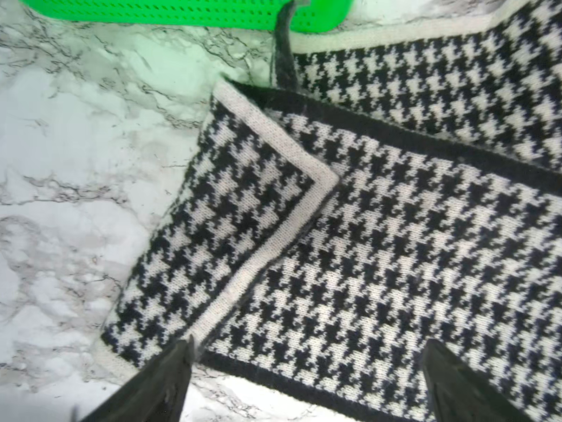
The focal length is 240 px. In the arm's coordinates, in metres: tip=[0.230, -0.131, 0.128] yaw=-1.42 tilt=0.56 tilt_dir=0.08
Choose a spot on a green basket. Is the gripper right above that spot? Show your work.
Green basket: at (229, 13)
Going straight down, the gripper lands at: (297, 290)
Offset right in the image ≈ -0.057 m
Offset up in the image ≈ 0.221 m
Image right, in the arm's axes = (cos(yaw), sin(yaw)) = (cos(-1.42), sin(-1.42)) = (0.150, -0.989)
Image up, in the arm's axes = (-sin(yaw), cos(yaw)) = (0.989, 0.150)
Move = offset right * image right + offset up * image up = -0.057 * (0.150, -0.989) + 0.221 * (0.989, 0.150) = (0.210, 0.090) m
Target = tip + move = (0.230, -0.131) + (0.210, 0.090) = (0.440, -0.041) m
Length of the move = sqrt(0.210^2 + 0.090^2) = 0.228 m
Lined up (within 0.02 m)? 0.228 >= 0.02, so no
